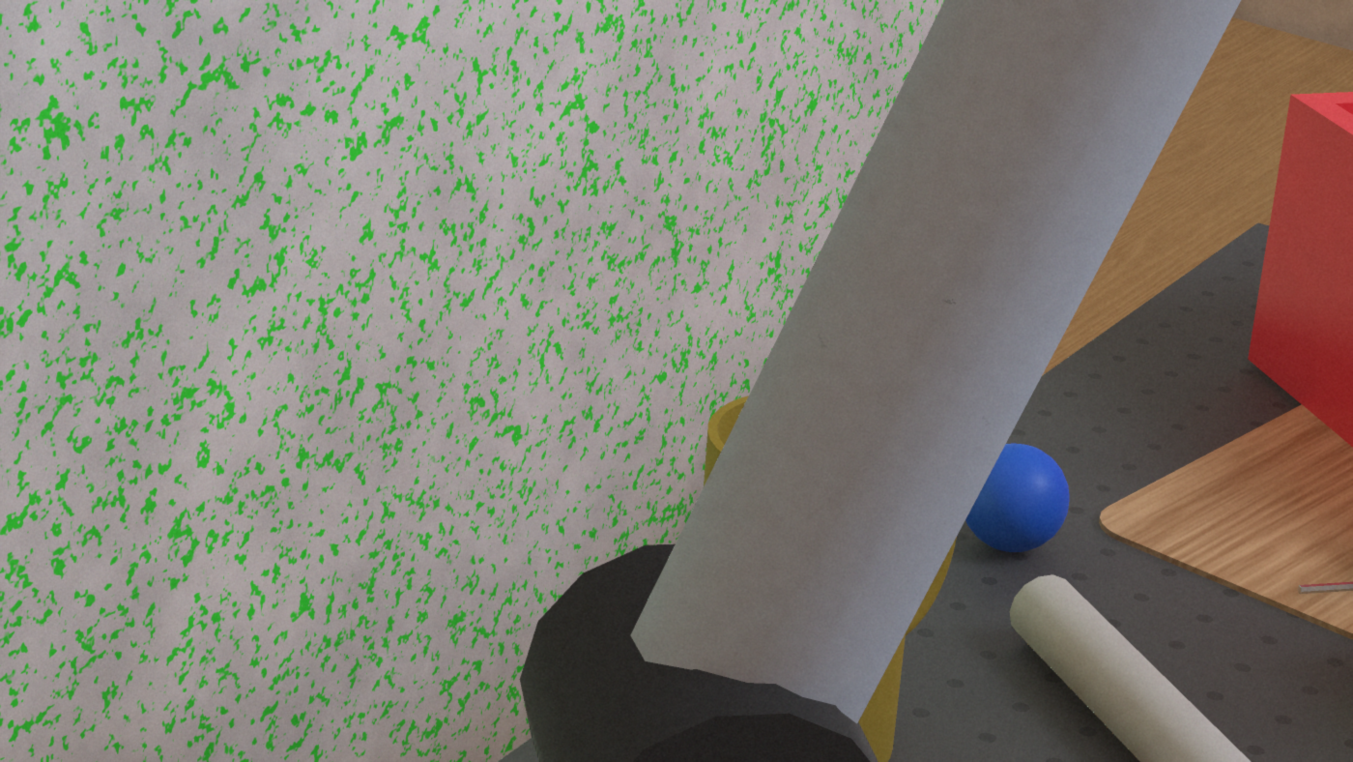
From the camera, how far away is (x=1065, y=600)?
36.79 inches

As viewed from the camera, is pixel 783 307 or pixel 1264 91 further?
pixel 1264 91

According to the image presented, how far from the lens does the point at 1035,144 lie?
1.709 feet

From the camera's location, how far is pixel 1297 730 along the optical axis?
91.6 cm

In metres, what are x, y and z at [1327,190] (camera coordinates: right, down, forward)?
(0.265, -0.077, 1.125)

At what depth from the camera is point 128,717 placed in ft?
3.31

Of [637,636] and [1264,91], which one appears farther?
[1264,91]

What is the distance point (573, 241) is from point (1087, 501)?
0.843ft

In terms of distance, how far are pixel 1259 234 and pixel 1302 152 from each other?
0.679ft

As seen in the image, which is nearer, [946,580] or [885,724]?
[885,724]

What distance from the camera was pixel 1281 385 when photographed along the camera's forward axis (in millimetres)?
1170

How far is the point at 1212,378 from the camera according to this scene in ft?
3.87

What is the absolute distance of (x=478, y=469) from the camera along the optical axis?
3.831ft

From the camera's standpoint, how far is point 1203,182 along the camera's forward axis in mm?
3795

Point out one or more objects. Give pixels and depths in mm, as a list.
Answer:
- ball (1021, 501): 997 mm

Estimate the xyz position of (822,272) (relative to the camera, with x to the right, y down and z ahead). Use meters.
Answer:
(0.029, -0.022, 0.549)

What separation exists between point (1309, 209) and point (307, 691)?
0.45m

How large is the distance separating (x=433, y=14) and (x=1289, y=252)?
1.228ft
